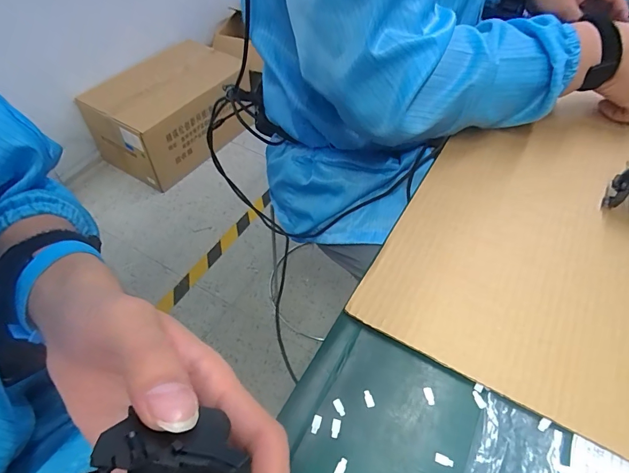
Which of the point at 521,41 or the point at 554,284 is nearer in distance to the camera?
the point at 554,284

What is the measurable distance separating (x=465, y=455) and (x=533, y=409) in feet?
0.182

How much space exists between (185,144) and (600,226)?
121.2cm

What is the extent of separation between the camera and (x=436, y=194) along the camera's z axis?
36.8 cm

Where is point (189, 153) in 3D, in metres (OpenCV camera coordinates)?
(-0.436, -0.289, 1.320)

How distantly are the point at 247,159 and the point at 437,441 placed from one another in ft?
4.296

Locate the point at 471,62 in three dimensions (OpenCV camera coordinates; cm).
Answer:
(14.1, -15.5, 34.3)

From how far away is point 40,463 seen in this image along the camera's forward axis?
0.301 meters

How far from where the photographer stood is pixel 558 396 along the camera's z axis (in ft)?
0.805

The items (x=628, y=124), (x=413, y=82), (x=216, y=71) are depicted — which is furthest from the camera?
(x=216, y=71)

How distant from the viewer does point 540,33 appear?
36.1 centimetres

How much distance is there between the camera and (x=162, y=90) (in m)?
1.269

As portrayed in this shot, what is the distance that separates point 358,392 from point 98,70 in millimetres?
1817

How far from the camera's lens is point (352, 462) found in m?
0.227

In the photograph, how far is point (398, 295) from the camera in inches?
11.59

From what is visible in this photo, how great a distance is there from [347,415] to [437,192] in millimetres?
227

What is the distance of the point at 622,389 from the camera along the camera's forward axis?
0.252 m

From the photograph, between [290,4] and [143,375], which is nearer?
[143,375]

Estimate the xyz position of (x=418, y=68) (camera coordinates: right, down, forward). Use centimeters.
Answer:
(9.2, -14.7, 33.6)

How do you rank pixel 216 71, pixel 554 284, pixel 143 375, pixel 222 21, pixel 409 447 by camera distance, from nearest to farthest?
pixel 143 375
pixel 409 447
pixel 554 284
pixel 216 71
pixel 222 21

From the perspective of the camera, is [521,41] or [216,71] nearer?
[521,41]

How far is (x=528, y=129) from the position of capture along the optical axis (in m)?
0.437

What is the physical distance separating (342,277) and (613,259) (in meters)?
0.845
